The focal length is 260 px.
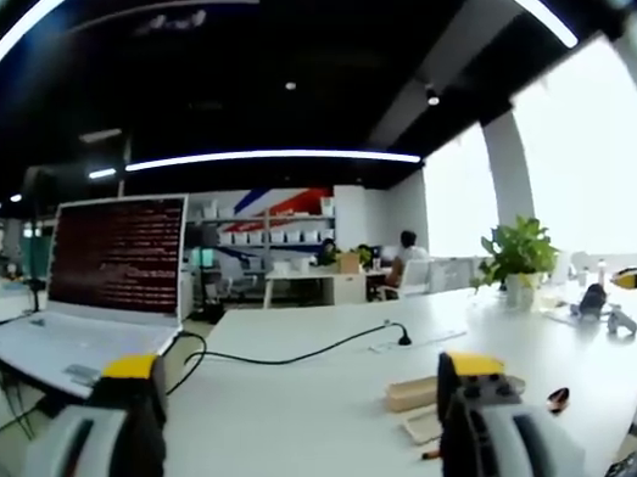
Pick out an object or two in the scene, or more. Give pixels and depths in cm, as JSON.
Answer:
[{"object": "laptop", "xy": [101, 296], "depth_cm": 32.9}]

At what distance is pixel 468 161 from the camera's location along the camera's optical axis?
305.9cm

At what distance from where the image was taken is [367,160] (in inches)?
192.82

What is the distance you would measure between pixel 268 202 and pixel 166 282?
198.57 inches

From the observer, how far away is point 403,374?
42.5 centimetres

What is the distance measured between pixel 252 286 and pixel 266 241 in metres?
1.108

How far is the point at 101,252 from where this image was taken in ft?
1.153

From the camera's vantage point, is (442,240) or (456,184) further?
(442,240)

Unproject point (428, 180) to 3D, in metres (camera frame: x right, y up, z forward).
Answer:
(1.959, 1.031, 4.167)

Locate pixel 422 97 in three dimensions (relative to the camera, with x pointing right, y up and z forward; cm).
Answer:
(124.5, 166.3, 251.0)

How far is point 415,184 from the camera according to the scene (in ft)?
14.894

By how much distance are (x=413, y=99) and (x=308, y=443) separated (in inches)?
126.78

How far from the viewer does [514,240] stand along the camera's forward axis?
82.1 cm

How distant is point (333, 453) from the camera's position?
221 millimetres

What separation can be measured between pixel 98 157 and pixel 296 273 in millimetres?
3862

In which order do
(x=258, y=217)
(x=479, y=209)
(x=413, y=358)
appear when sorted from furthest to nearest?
(x=258, y=217)
(x=479, y=209)
(x=413, y=358)

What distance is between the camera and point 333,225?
530.4cm

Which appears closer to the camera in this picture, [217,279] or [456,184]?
[456,184]
